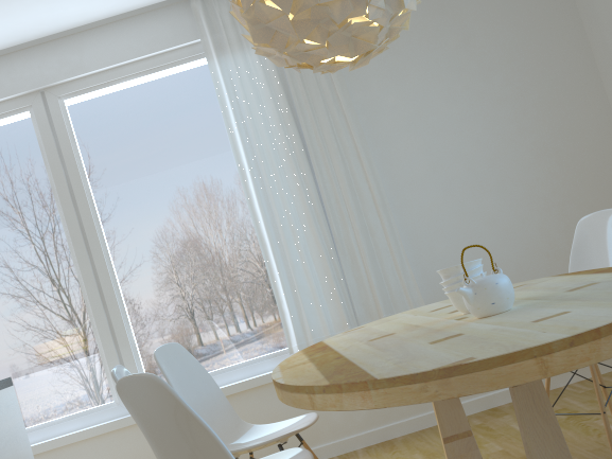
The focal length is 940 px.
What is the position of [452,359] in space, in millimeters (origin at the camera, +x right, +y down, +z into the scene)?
(313, 280, 2039)

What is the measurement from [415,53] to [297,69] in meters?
2.47

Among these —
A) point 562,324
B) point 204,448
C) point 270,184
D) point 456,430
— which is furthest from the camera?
point 270,184

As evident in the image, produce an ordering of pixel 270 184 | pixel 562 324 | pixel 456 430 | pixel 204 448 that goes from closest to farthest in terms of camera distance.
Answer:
pixel 204 448
pixel 562 324
pixel 456 430
pixel 270 184

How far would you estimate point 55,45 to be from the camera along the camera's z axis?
5273 mm

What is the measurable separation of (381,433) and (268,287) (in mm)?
1018

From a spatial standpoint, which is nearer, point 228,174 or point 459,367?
point 459,367

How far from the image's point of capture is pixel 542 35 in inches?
214

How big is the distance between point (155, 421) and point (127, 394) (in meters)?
0.11

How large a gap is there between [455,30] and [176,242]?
1996mm

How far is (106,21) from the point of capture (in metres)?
5.29

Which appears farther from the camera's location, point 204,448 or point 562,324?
point 562,324

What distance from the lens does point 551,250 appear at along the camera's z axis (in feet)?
17.5

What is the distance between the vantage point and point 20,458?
3911 millimetres

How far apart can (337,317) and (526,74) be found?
5.76 ft

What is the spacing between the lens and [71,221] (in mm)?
5272

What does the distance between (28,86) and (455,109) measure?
2.43 m

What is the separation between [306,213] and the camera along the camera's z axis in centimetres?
518

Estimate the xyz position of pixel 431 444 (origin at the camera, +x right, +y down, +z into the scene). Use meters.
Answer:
(0.63, 1.09, 4.78)

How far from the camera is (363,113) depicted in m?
5.35

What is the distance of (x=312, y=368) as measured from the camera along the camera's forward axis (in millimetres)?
2775

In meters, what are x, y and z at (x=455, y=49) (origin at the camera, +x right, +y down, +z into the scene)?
(0.85, -1.02, 5.40)

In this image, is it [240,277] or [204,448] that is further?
[240,277]
